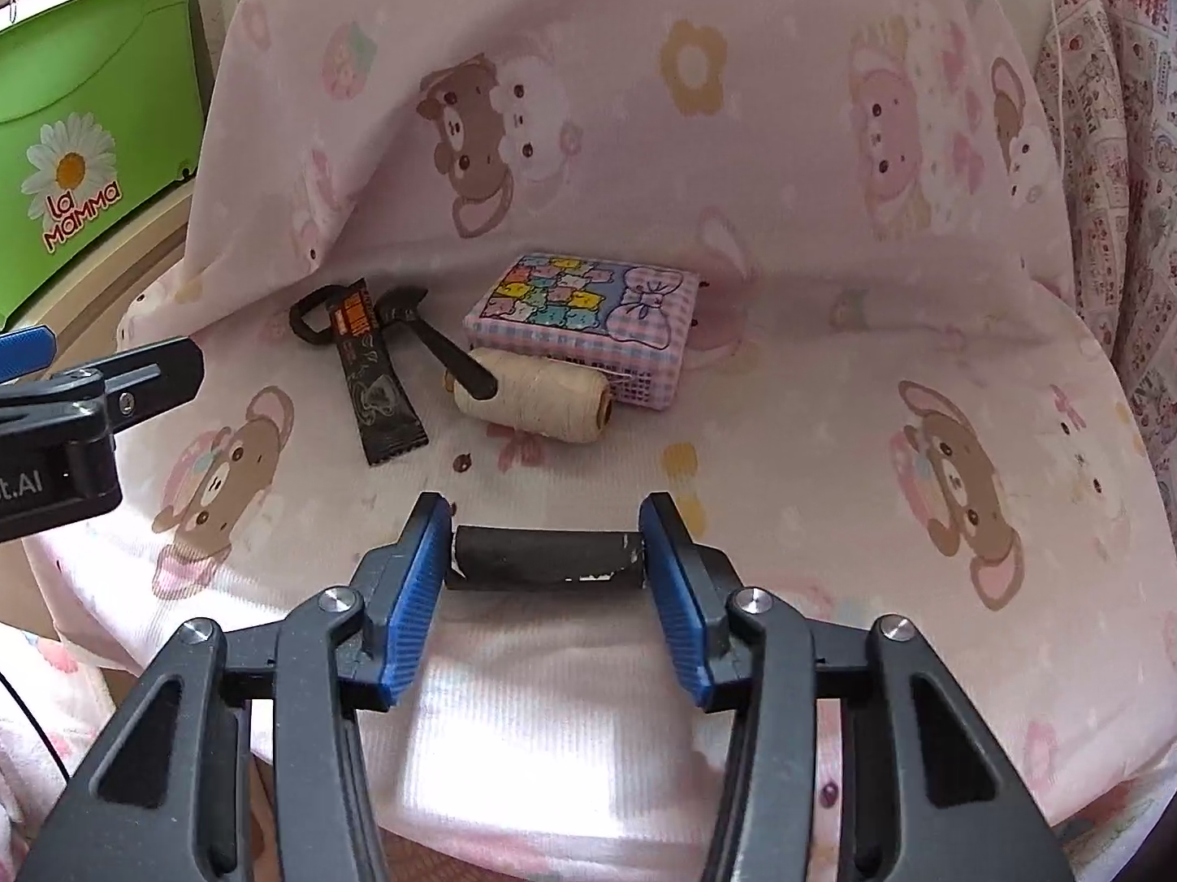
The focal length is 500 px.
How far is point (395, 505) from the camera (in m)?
0.145
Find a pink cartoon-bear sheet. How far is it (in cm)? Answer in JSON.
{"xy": [742, 68], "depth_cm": 14.1}
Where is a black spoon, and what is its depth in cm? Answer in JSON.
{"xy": [399, 307], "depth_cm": 20.1}
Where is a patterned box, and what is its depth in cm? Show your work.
Pixel: (616, 317)
Edges: (483, 297), (685, 343)
Size in pixels = √((685 − 483)² + (343 − 297)²) = 207 px
Actual size ≈ 7.1 cm
Depth = focal length × actual size ÷ size in pixels = 500 × 7.1 ÷ 207 = 17.1 cm
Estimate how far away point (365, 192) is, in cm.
20.7
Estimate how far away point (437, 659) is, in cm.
10.8
